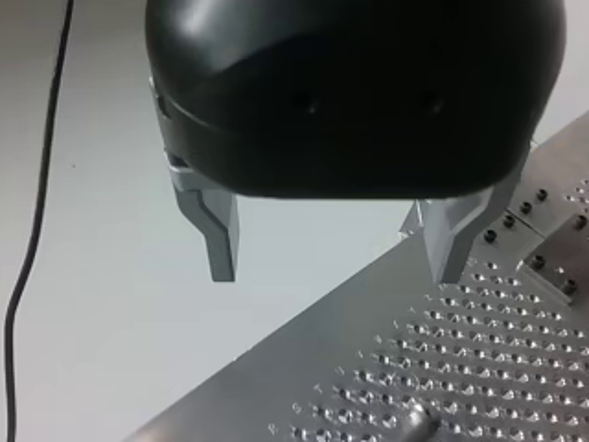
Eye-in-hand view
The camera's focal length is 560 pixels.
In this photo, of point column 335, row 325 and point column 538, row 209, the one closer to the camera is point column 335, row 325.
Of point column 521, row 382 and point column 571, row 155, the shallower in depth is point column 521, row 382.
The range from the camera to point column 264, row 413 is 0.337 m.
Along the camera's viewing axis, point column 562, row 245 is 0.478 m out.
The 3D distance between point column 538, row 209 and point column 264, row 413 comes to 0.326 m.
